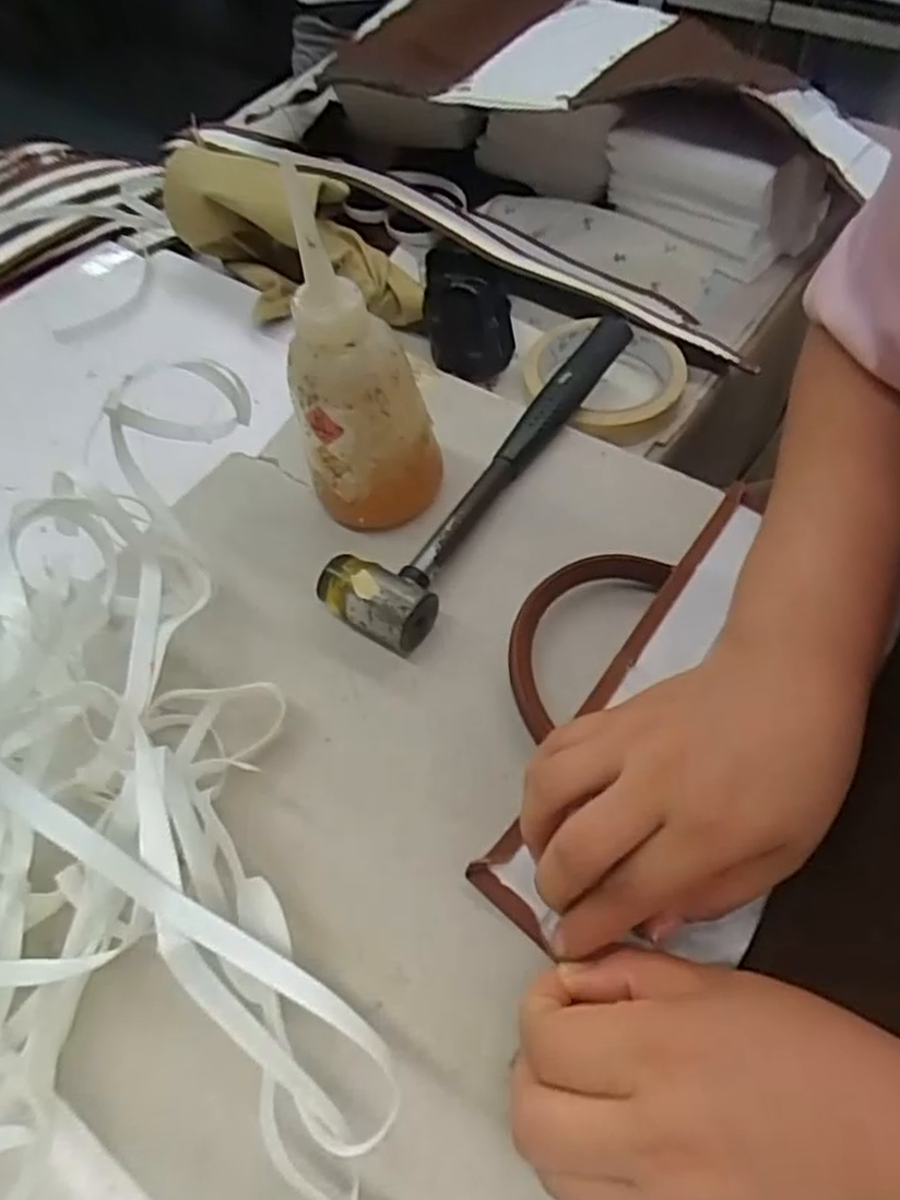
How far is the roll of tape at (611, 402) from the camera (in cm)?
46.7
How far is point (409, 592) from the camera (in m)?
0.397
